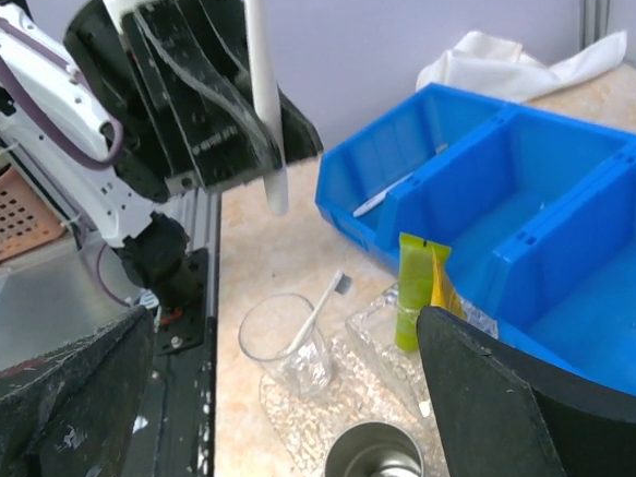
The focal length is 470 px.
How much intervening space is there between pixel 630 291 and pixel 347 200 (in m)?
0.358

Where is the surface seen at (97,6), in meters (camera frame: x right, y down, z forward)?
(-0.137, -0.144, 0.289)

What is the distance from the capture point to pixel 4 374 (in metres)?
0.085

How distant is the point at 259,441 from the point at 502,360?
449mm

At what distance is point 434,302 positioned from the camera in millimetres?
406

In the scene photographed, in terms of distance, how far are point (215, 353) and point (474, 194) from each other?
38.3cm

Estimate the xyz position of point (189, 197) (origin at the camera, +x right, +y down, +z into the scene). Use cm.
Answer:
(-25.3, -8.1, 91.8)

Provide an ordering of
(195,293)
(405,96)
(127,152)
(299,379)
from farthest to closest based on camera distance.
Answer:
(405,96) > (195,293) > (299,379) > (127,152)

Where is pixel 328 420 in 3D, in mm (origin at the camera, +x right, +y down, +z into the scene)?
(11, 188, 483)

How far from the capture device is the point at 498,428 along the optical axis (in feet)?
0.302

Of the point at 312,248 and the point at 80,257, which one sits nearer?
the point at 312,248

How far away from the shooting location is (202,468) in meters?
0.486

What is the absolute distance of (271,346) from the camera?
20.10 inches

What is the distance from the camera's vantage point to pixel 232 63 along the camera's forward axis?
0.227 m

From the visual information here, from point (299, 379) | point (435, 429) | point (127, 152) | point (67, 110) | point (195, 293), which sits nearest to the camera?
point (127, 152)

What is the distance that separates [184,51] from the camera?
0.226 meters

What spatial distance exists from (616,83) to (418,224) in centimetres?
44.0

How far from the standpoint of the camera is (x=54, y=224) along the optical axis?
93.6 cm

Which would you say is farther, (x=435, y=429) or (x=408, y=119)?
(x=408, y=119)

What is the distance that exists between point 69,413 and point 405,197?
47.1 cm

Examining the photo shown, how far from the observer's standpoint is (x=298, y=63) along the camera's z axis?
814 mm

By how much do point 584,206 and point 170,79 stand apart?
37.8 centimetres

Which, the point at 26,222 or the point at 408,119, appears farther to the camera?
the point at 26,222
